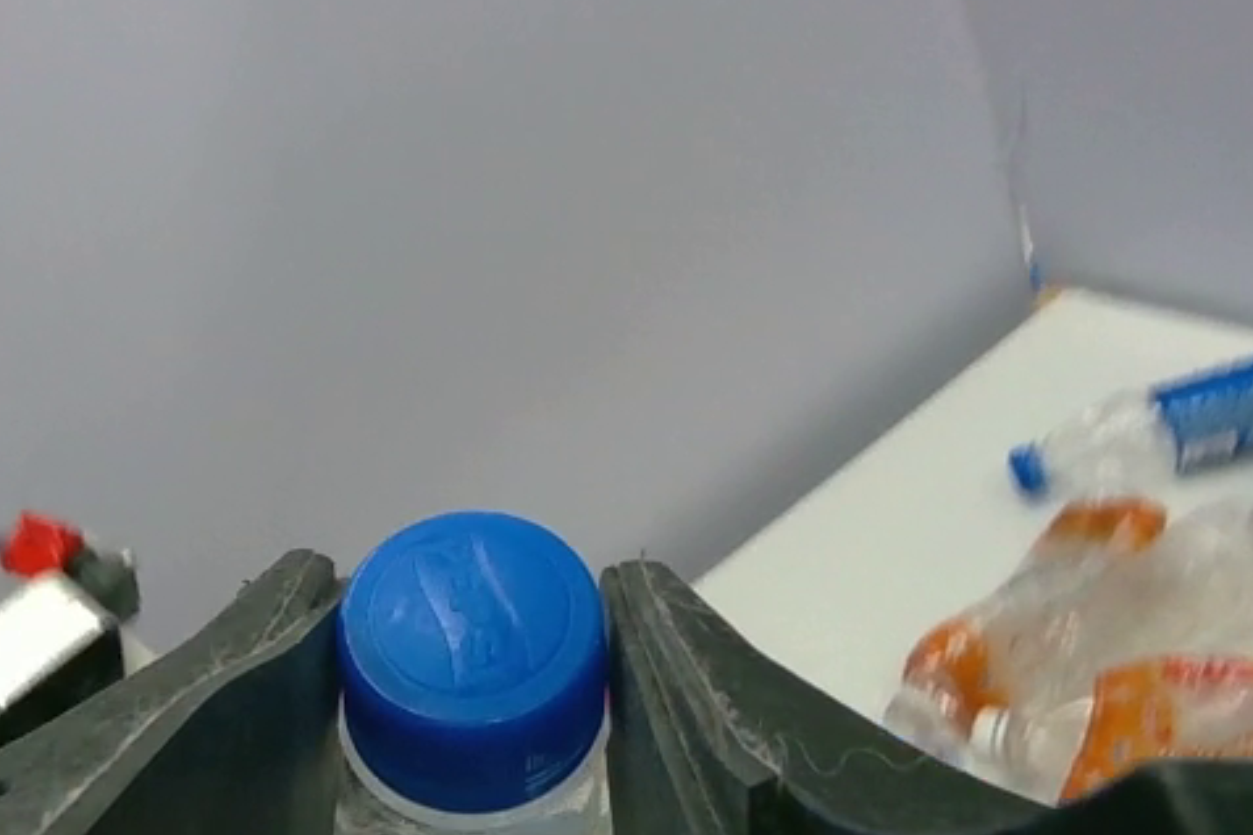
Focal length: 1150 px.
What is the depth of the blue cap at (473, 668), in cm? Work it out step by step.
Real span ≈ 3.1 cm
Edges: (465, 512), (481, 811)
Span in pixels = √((481 − 465)² + (811 − 512)²) = 299 px
Distance from the camera = focal length × real span / span in pixels = 1150 × 3.1 / 299 = 11.9 cm
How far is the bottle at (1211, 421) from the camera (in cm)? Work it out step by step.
Real span ≈ 6.1 cm
Edges: (1197, 373), (1225, 464)
Span in pixels = √((1225 − 1197)² + (464 − 373)²) = 95 px
Distance from the camera = focal length × real span / span in pixels = 1150 × 6.1 / 95 = 73.8 cm
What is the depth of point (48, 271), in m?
0.652
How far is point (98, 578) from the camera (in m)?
0.303
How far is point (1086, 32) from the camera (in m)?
0.796
